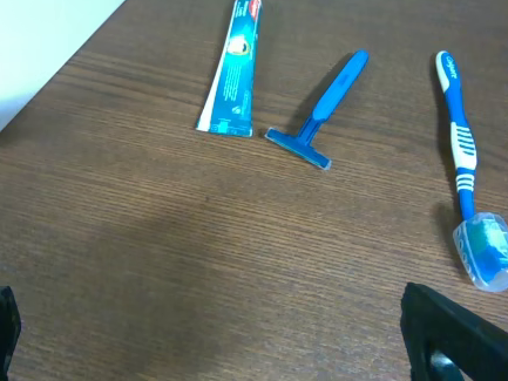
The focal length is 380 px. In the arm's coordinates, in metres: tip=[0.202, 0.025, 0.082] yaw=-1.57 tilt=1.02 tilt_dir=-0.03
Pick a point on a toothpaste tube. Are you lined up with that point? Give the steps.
Toothpaste tube: at (225, 115)
Going straight down, the gripper lands at: (188, 359)
Offset right in the image: about 0.018 m
Offset up in the image: about 0.139 m
Image right, in the arm's axes = (cos(yaw), sin(yaw)) = (cos(-1.57), sin(-1.57)) = (0.001, -1.000)
Image up, in the arm's axes = (-sin(yaw), cos(yaw)) = (1.000, 0.001)
Move = offset right * image right + offset up * image up = 0.018 * (0.001, -1.000) + 0.139 * (1.000, 0.001) = (0.139, -0.018) m
Target = tip + move = (0.202, 0.025) + (0.139, -0.018) = (0.341, 0.007) m
Length of the move = sqrt(0.139^2 + (-0.018)^2) = 0.140 m
Lined up (within 0.02 m)? 0.140 >= 0.02, so no
